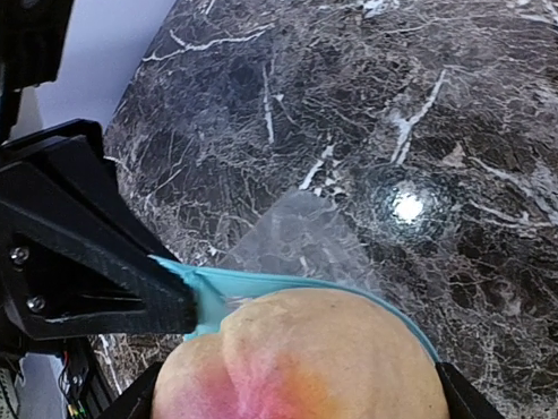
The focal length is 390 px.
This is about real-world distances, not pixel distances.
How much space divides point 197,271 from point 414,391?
65mm

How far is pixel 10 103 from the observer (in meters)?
0.107

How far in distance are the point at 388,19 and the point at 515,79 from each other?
4.44 inches

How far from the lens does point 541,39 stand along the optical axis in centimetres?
18.0

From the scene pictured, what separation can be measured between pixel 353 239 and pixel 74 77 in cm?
51.7

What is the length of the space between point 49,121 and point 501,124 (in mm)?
604

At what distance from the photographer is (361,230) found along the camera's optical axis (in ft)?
0.772

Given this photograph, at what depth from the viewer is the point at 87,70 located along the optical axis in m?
0.534

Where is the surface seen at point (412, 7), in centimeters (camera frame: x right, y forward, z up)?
(9.8, 24.8, 14.9)

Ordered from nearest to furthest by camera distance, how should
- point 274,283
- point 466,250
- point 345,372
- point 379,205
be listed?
point 345,372
point 274,283
point 466,250
point 379,205

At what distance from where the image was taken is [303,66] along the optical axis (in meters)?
0.306

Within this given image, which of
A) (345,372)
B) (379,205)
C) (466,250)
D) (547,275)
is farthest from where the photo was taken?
(379,205)

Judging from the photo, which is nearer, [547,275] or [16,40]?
[16,40]

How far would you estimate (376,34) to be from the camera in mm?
264

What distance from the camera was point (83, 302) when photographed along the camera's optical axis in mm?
122

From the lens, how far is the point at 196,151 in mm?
373

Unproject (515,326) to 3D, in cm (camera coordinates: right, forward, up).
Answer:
(11.7, 16.3, -6.0)

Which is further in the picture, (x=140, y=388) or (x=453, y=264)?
(x=453, y=264)

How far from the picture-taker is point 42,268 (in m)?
0.117

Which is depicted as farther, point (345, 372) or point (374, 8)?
point (374, 8)

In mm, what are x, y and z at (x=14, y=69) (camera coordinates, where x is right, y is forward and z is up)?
(-83, 95, 42)

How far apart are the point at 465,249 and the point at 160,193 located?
309 mm

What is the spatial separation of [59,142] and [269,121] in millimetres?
207
